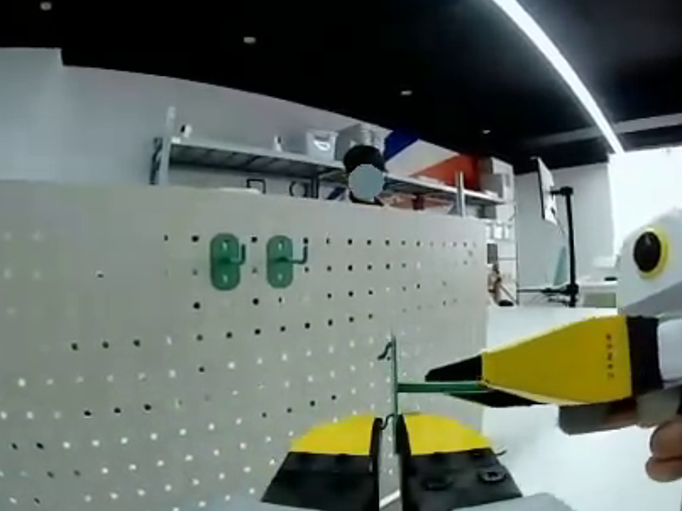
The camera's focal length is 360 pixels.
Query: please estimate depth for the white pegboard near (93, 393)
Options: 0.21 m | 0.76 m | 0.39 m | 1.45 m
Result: 0.21 m
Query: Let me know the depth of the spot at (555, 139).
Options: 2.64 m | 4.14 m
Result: 4.14 m
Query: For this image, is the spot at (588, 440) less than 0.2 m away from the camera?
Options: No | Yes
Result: No
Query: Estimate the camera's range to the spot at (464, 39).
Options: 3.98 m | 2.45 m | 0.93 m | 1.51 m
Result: 2.45 m
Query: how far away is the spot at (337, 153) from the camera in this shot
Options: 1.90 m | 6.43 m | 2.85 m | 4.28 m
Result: 2.85 m
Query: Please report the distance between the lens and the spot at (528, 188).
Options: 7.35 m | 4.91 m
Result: 4.91 m
